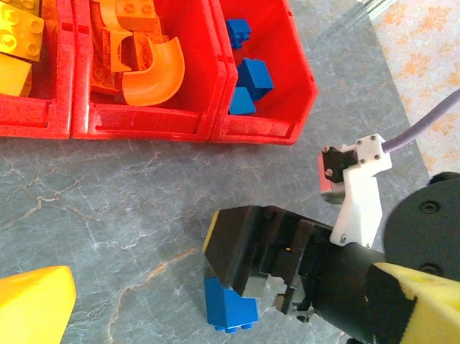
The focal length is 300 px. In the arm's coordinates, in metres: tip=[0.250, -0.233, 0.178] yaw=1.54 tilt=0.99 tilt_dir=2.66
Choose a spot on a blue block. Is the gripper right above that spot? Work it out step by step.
Blue block: pixel (230, 311)
Where the gripper would land: (98, 290)
Error right in the picture: about 0.097 m
Error up in the picture: about -0.016 m
Picture right, in the arm's axes = (cos(yaw), sin(yaw)) = (cos(1.54), sin(1.54)) = (0.031, 1.000)
Picture up, in the arm's axes = (-sin(yaw), cos(yaw)) = (-1.000, 0.031)
Move = error right * picture right + error up * picture up = 0.097 * (0.031, 1.000) + (-0.016) * (-1.000, 0.031) = (0.019, 0.097) m
Goal = tip + move = (0.250, -0.233) + (0.019, 0.097) = (0.269, -0.136) m
Distance to move = sqrt(0.019^2 + 0.097^2) = 0.099 m
Lined up (within 0.02 m)? 0.099 >= 0.02, so no
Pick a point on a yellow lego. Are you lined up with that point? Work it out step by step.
Yellow lego: pixel (7, 29)
Where the gripper would land: (98, 290)
Error right in the picture: about -0.095 m
Error up in the picture: about 0.164 m
Picture right, in the arm's axes = (cos(yaw), sin(yaw)) = (cos(1.54), sin(1.54)) = (0.031, 1.000)
Picture up, in the arm's axes = (-sin(yaw), cos(yaw)) = (-1.000, 0.031)
Move = error right * picture right + error up * picture up = -0.095 * (0.031, 1.000) + 0.164 * (-1.000, 0.031) = (-0.167, -0.090) m
Goal = tip + move = (0.250, -0.233) + (-0.167, -0.090) = (0.083, -0.323) m
Distance to move = sqrt((-0.167)^2 + (-0.090)^2) = 0.190 m
Lined up (within 0.02 m)? 0.190 >= 0.02, so no
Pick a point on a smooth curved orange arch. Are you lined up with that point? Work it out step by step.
Smooth curved orange arch: pixel (151, 86)
Where the gripper would land: (98, 290)
Error right in the picture: about 0.014 m
Error up in the picture: about 0.170 m
Picture right, in the arm's axes = (cos(yaw), sin(yaw)) = (cos(1.54), sin(1.54)) = (0.031, 1.000)
Picture up, in the arm's axes = (-sin(yaw), cos(yaw)) = (-1.000, 0.031)
Move = error right * picture right + error up * picture up = 0.014 * (0.031, 1.000) + 0.170 * (-1.000, 0.031) = (-0.170, 0.019) m
Goal = tip + move = (0.250, -0.233) + (-0.170, 0.019) = (0.080, -0.214) m
Distance to move = sqrt((-0.170)^2 + 0.019^2) = 0.171 m
Lined up (within 0.02 m)? 0.171 >= 0.02, so no
